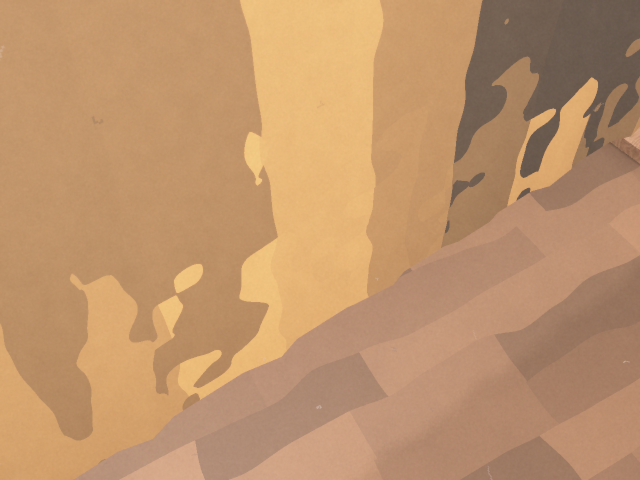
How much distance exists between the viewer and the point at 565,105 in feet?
0.92

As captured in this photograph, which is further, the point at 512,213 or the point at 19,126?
the point at 512,213

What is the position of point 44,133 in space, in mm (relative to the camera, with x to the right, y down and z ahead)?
(-56, -22, 146)

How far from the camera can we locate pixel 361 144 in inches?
8.45

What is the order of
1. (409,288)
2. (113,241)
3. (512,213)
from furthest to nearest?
(512,213) > (409,288) > (113,241)

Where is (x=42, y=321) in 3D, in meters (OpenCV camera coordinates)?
(-0.070, 0.020, 0.181)

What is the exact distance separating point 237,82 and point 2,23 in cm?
5.6

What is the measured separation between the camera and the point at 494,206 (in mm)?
296

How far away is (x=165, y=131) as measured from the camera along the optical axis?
0.545ft

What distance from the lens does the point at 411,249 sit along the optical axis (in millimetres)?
279

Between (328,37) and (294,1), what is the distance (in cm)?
1.7

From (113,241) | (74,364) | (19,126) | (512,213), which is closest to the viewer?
(19,126)

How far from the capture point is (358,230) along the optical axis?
0.24 meters

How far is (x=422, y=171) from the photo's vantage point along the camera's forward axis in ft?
0.81

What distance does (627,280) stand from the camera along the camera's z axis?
1.177 feet

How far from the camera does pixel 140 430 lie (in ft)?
0.78

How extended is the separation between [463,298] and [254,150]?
0.20 m

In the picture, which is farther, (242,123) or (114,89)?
(242,123)

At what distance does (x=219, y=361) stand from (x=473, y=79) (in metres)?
0.12

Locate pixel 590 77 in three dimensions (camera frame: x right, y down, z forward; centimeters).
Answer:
(10.3, -6.2, 27.4)

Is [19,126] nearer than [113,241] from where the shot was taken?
Yes

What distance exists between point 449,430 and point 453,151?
0.421 feet

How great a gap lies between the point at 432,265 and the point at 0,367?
229 mm
